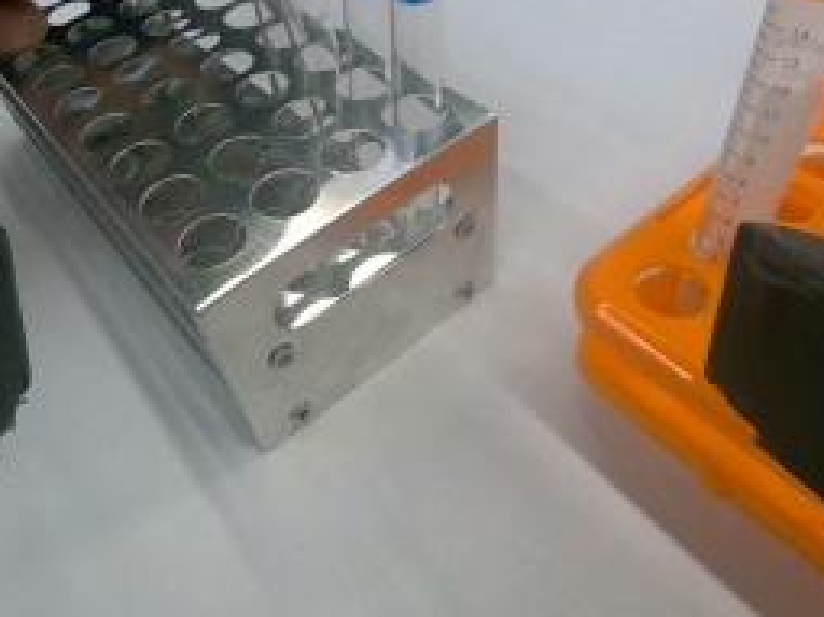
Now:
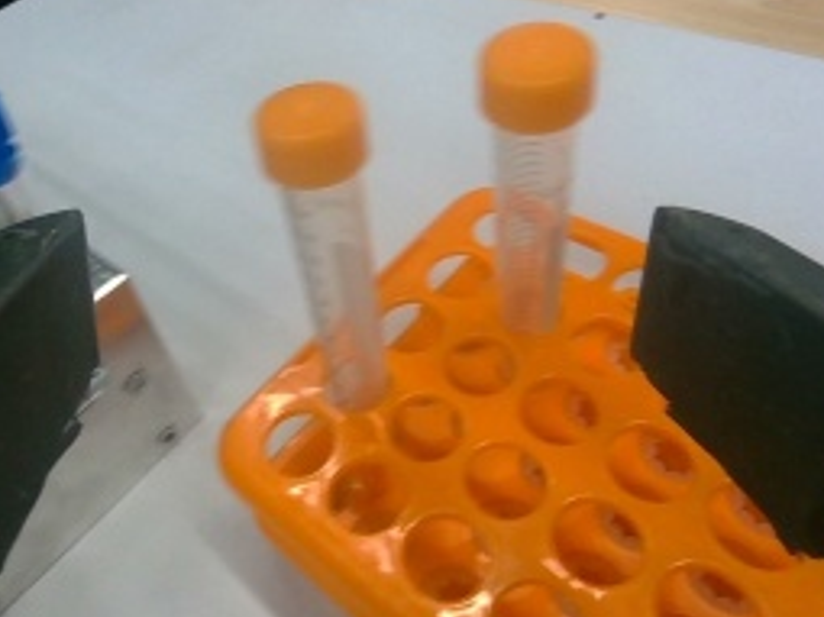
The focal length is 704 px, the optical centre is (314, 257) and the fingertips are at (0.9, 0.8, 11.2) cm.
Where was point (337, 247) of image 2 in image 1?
[814, 75]
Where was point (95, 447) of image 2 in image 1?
[418, 281]
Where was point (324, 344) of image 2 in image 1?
[720, 187]
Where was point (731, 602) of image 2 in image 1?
out of view
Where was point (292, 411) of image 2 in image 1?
[659, 255]
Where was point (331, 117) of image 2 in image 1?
out of view
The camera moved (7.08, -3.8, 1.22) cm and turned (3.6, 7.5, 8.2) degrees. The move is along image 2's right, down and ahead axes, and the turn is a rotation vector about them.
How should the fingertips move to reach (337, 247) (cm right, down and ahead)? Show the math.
Same point in image 1: (814, 75)
Lens distortion: small
Without the rotation = (814, 75) rotated by (-3.6, -7.5, -8.2) degrees = (656, 77)
Parallax in x = 656 - 337 = 319 px
Pixels from centre = 656 - 314 = 342 px
Depth = (focal length · move right - pixels from centre · move ahead) / parallax = (704 · 7.08 - 342 · 1.22) / 319 = (4984.32 - 417.24) / 319 = 4567.08 / 319 = 14.3 cm
Right of the camera = (x - centre x) · depth / focal length = (337 - 314) · 14.3 / 704 = 0.5 cm
Down from the camera = (y - centre y) · depth / focal length = (247 - 257) · 14.3 / 704 = -0.2 cm
Offset = (right, down, depth) - fingertips = (0.5, -0.2, 14.3) - (0.9, 0.8, 11.2) = (-0.4, -1.0, 3.1) cm
Between the fingers? no
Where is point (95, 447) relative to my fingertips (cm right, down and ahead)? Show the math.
Same point in image 1: (418, 281)
Lens distortion: small
Without the rotation = (418, 281) rotated by (-3.6, -7.5, -8.2) degrees = (331, 316)
Parallax in x = 331 - 95 = 236 px
Pixels from centre = 331 - 314 = 17 px
Depth = (focal length · move right - pixels from centre · move ahead) / parallax = (704 · 7.08 - 17 · 1.22) / 236 = (4984.32 - 20.74) / 236 = 4963.58 / 236 = 21.0 cm
Right of the camera = (x - centre x) · depth / focal length = (95 - 314) · 21.0 / 704 = -6.5 cm
Down from the camera = (y - centre y) · depth / focal length = (447 - 257) · 21.0 / 704 = 5.7 cm
Offset = (right, down, depth) - fingertips = (-6.5, 5.7, 21.0) - (0.9, 0.8, 11.2) = (-7.4, 4.9, 9.8) cm
Between the fingers? no
